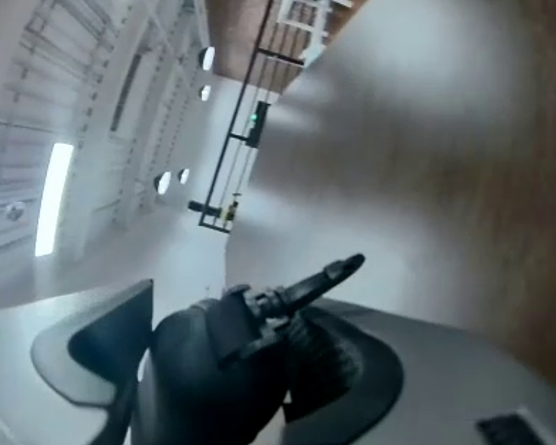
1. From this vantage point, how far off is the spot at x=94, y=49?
Depth: 1464 millimeters.
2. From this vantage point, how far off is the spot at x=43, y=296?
Depth: 1672 millimeters.
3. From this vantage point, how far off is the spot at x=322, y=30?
Depth: 2444 millimeters.
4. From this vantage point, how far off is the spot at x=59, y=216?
Depth: 2087 millimeters.
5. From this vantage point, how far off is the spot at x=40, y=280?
Depth: 1776 millimeters.
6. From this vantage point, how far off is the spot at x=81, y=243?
Depth: 2490 millimeters.
